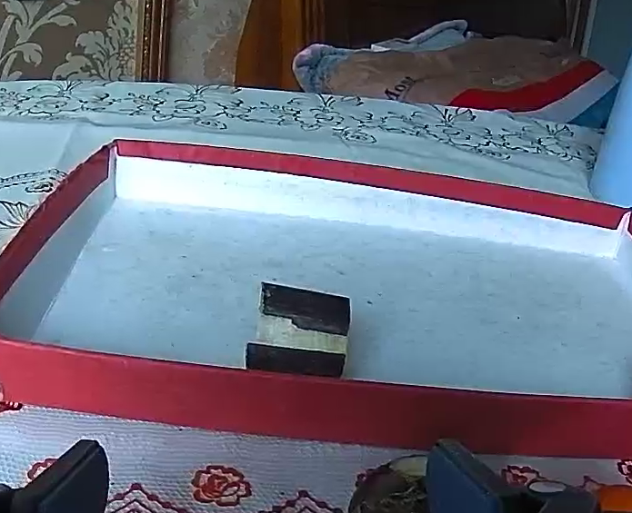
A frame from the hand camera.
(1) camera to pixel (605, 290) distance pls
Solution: 36.6 centimeters
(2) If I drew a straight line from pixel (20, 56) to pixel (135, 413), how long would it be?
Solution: 83.1 centimeters
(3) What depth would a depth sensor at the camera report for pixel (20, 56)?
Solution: 88.5 centimeters
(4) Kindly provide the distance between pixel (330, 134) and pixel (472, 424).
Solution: 36.6 centimeters
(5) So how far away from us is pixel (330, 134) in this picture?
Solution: 55.3 centimeters
